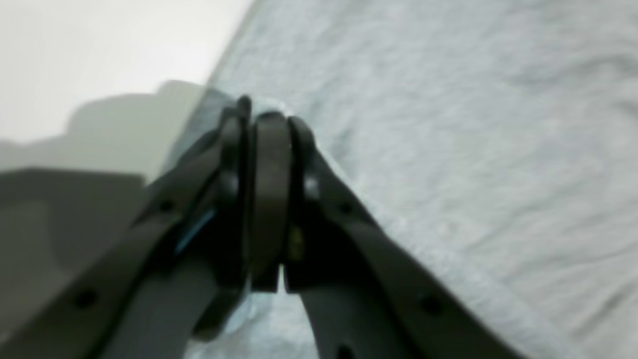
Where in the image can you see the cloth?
(454,80)

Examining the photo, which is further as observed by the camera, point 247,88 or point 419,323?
point 247,88

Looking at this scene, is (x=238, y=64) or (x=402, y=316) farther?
(x=238, y=64)

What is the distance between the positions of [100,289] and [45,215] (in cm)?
9.7

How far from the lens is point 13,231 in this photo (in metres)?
0.13

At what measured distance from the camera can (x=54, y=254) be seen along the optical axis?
138 mm

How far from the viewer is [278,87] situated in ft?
0.51

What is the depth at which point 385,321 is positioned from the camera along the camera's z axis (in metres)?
0.07

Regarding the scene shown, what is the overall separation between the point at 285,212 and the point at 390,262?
31mm

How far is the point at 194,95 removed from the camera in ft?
0.51

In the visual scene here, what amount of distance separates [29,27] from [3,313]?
0.326ft

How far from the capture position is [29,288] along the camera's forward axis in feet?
0.44

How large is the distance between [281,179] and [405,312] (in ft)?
0.14

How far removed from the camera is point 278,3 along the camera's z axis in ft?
0.52

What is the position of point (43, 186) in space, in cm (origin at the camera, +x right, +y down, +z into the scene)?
(-9.7, 0.3, 13.1)

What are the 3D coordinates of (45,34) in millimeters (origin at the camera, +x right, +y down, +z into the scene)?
(-90, -48, 121)

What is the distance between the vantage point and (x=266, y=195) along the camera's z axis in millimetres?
95
